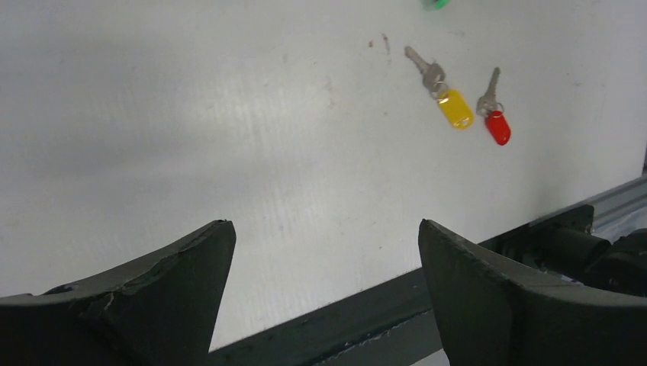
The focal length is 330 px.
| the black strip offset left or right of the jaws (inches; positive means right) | +2.4 |
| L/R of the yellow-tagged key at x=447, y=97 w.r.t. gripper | right |
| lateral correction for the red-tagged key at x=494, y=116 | right |
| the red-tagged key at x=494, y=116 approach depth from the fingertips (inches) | 7.2 |
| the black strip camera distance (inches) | 12.8 |
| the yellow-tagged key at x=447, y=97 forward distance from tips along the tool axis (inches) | 6.9 |
